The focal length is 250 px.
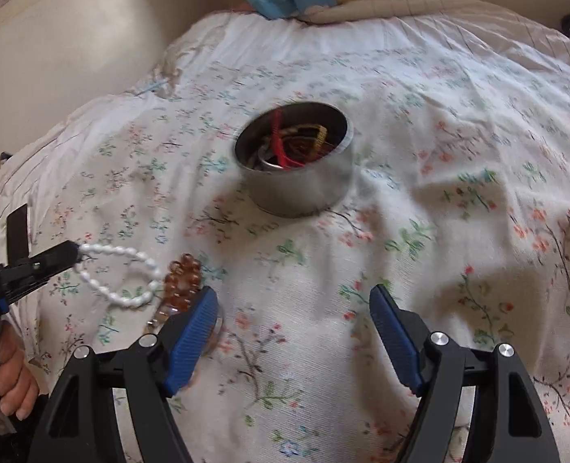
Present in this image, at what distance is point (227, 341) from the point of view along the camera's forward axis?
144 mm

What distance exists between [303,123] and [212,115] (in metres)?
0.225

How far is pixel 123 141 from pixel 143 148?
51mm

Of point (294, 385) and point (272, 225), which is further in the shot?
point (272, 225)

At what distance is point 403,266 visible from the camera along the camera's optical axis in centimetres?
13.1

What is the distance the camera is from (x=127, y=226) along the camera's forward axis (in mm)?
269

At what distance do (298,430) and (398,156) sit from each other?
0.686ft

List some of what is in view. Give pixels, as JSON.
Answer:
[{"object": "round steel tin", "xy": [295, 165]}, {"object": "white bead bracelet", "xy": [120, 275]}, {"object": "amber bead bracelet", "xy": [183, 282]}]

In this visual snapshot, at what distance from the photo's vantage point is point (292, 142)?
0.216 metres

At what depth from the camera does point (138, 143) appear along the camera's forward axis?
370mm

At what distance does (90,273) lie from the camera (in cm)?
22.6

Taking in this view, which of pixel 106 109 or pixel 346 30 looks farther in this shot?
pixel 346 30

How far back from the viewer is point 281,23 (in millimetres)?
602

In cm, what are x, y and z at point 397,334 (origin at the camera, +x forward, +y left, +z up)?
(7.8, -4.0, -3.7)

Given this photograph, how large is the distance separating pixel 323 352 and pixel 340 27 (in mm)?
771

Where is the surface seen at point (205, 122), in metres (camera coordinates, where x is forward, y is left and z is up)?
(0.365, 0.130, 0.176)

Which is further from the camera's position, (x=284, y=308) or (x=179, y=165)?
(x=179, y=165)

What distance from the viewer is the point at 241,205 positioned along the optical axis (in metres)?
0.220
